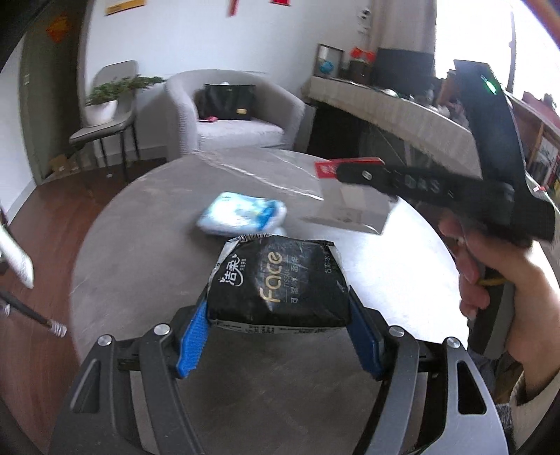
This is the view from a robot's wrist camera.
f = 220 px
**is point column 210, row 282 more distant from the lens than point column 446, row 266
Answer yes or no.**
No

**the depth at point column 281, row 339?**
14.2 centimetres

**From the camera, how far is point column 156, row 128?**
126.4 centimetres

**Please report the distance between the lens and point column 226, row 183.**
28.5 centimetres

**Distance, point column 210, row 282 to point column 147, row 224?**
15.2 centimetres

